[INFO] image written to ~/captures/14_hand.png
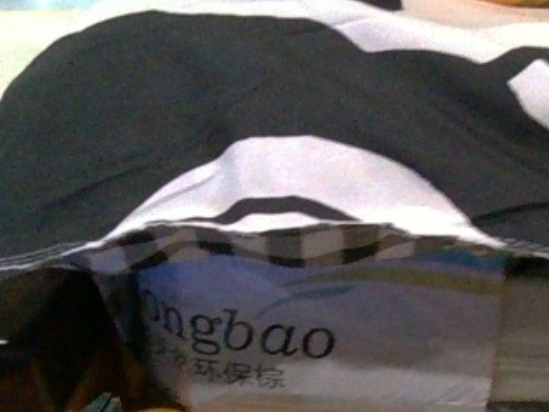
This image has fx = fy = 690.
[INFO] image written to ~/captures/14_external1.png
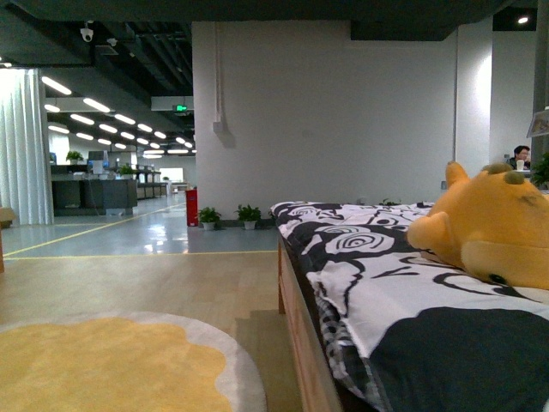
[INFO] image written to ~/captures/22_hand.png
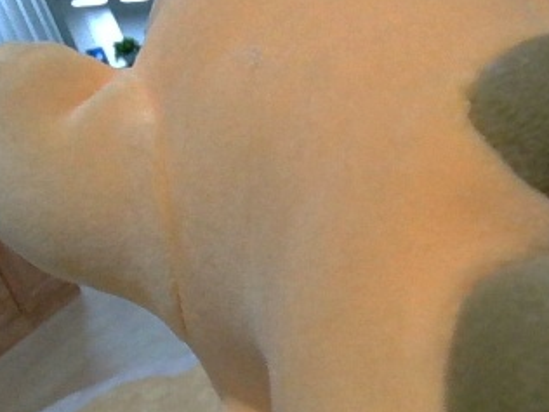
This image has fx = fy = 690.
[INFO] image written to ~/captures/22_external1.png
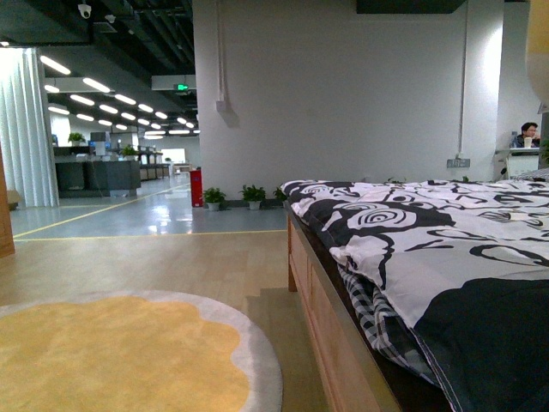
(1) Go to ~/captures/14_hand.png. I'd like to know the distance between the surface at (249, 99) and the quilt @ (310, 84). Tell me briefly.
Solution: Around 0.8 in.
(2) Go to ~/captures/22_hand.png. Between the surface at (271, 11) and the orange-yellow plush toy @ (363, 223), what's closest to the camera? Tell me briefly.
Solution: The orange-yellow plush toy @ (363, 223) is closer to the camera.
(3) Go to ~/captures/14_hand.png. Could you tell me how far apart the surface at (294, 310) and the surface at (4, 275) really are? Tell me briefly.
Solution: About 3.2 in apart.
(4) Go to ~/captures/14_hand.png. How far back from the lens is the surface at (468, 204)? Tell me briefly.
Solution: Its depth is about 7.0 in.
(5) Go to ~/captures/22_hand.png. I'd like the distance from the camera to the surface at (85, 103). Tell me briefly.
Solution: 4.9 in, roughly.
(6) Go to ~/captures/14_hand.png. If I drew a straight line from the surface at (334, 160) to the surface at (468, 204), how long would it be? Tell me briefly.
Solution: That's roughly 1.5 in.
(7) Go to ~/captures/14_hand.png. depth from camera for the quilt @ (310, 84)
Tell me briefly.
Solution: That's 8.4 in.
